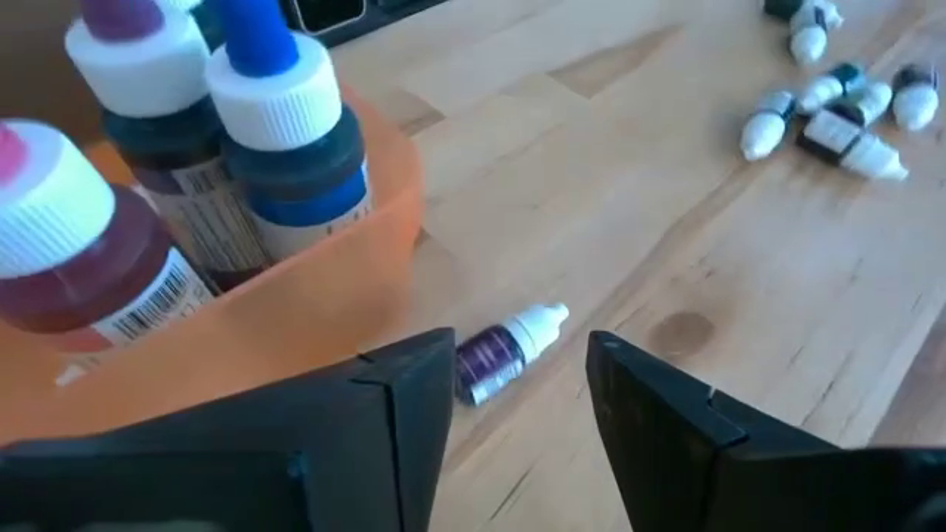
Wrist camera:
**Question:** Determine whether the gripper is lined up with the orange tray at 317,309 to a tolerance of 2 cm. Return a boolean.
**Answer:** false

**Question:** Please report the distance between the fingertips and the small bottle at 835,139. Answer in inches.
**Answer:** 8.5 in

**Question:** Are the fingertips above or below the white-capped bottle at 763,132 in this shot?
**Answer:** below

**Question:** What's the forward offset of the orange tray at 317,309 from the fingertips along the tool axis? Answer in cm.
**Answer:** 2.4 cm

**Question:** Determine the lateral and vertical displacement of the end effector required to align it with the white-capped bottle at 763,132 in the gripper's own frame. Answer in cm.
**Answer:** right 12.6 cm, up 3.5 cm

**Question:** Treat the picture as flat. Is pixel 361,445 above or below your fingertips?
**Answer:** below

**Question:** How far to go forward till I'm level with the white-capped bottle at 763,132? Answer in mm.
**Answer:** 145 mm

